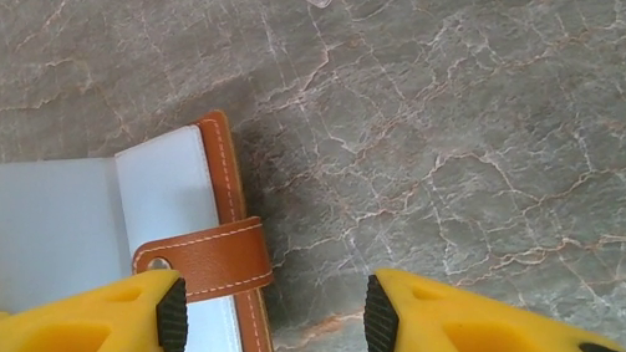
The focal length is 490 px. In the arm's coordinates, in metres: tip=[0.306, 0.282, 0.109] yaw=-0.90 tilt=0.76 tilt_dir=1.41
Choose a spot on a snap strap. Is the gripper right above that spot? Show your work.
Snap strap: pixel (207, 260)
Going straight down, the gripper lands at: (416, 226)
Error right in the picture: about -0.051 m
Error up in the picture: about -0.008 m
Picture right, in the arm's axes = (cos(yaw), sin(yaw)) = (cos(-0.90), sin(-0.90)) = (0.622, -0.783)
Picture up, in the arm's axes = (-sin(yaw), cos(yaw)) = (0.783, 0.622)
Move = error right * picture right + error up * picture up = -0.051 * (0.622, -0.783) + (-0.008) * (0.783, 0.622) = (-0.038, 0.035) m
Target = tip + move = (0.306, 0.282) + (-0.038, 0.035) = (0.268, 0.317) m
Length of the move = sqrt((-0.038)^2 + 0.035^2) = 0.052 m
Lined up (within 0.02 m)? 0.052 >= 0.02, so no
